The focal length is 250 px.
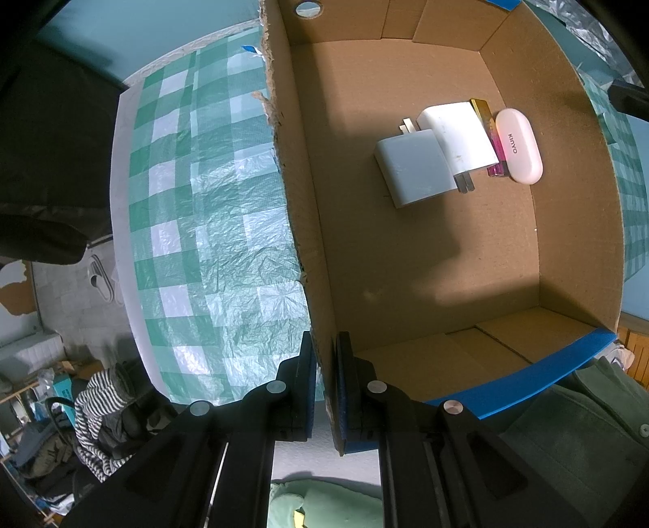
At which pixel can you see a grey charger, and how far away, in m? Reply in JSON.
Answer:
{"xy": [414, 167], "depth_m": 0.157}

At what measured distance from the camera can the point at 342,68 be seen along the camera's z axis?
17.2cm

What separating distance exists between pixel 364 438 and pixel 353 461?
604mm

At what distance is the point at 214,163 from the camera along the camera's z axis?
18.8 centimetres

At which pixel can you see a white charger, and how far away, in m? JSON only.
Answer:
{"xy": [458, 134], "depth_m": 0.150}

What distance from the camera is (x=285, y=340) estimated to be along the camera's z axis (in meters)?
0.206

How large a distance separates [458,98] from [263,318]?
27.8 centimetres

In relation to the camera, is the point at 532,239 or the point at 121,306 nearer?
the point at 532,239

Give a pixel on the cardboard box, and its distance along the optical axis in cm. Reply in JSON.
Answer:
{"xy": [426, 268], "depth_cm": 19.2}

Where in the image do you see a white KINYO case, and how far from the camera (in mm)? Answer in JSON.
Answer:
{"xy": [519, 146], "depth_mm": 147}

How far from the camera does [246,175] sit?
0.189 m

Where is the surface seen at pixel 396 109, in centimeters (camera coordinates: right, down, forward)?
(6.4, -14.3, 17.6)

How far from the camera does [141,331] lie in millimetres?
211

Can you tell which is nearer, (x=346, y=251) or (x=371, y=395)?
(x=371, y=395)

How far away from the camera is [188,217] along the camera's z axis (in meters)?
0.195

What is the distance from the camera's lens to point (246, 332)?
20.6 cm

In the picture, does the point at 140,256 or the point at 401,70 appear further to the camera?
the point at 140,256

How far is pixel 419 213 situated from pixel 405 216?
0.013 metres

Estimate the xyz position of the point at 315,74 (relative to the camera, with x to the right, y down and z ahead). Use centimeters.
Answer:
(-0.7, -18.1, 17.3)

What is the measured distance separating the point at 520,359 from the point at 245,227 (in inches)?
9.19

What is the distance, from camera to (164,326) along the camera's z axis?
20.9cm
